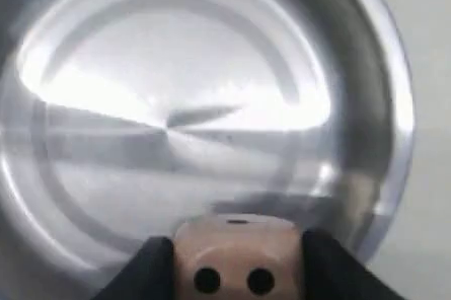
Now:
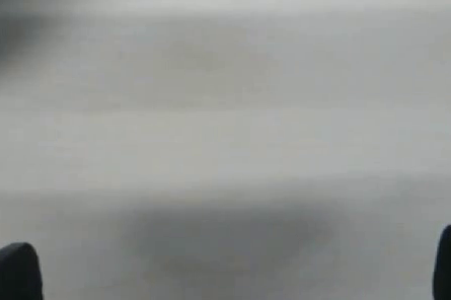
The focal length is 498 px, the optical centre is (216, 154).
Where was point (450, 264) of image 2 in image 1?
on the gripper
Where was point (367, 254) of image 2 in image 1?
out of view
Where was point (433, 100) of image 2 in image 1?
out of view
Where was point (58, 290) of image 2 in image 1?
out of view
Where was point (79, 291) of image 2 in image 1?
out of view
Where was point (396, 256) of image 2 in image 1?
out of view
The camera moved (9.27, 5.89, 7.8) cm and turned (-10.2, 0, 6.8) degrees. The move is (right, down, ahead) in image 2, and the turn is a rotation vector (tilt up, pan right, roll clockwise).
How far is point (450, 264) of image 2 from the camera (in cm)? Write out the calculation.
Match in image 1: it moves with the camera, so can't triangulate
Depth ≈ 11.3 cm
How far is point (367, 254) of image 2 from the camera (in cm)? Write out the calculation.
Match in image 1: out of view, so can't triangulate
Depth ≈ 17.1 cm
